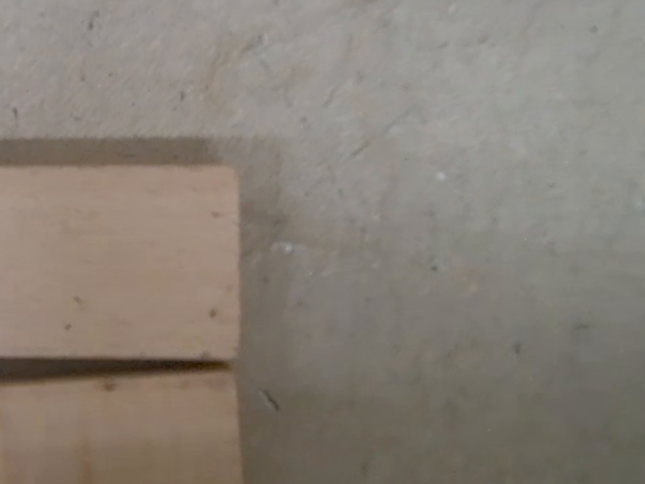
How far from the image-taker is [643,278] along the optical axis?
0.385 ft

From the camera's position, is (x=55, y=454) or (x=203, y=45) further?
(x=203, y=45)

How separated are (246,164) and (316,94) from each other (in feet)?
0.05

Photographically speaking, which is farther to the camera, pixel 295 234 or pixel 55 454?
pixel 295 234

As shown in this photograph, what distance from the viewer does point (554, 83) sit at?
0.12m

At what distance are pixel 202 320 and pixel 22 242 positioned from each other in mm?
26

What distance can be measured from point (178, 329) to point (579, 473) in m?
0.07

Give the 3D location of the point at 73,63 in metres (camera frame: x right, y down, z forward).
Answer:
(-0.040, -0.027, 0.101)

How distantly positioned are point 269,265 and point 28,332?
3.9 centimetres

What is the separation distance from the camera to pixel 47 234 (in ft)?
0.27

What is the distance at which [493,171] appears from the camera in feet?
0.37

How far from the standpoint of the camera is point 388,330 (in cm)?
10.8

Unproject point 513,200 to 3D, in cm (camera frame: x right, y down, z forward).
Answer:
(2.7, -0.6, 11.4)

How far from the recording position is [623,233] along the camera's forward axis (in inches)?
4.63

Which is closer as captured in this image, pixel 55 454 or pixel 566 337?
pixel 55 454

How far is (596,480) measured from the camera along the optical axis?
11.3 centimetres

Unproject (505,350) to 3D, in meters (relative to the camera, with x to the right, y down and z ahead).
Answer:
(0.026, 0.015, 0.112)

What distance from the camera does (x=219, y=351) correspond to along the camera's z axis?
0.283 feet

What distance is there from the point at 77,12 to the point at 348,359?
2.62 inches

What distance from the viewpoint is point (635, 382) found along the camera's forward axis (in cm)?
11.6
